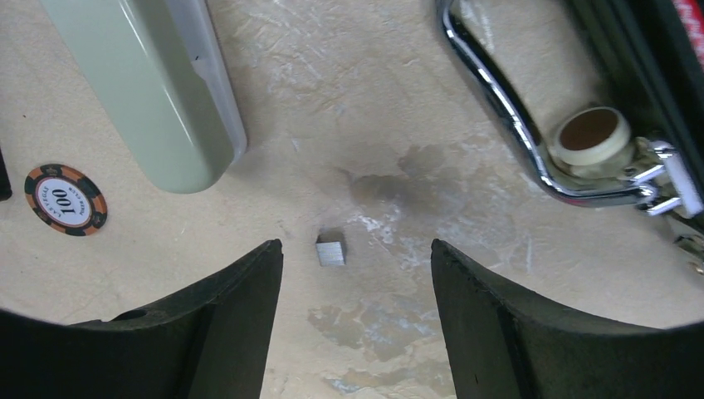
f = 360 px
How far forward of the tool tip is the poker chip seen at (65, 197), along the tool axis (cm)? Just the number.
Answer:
4.3
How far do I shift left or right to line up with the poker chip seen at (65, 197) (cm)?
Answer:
14.6 to the left
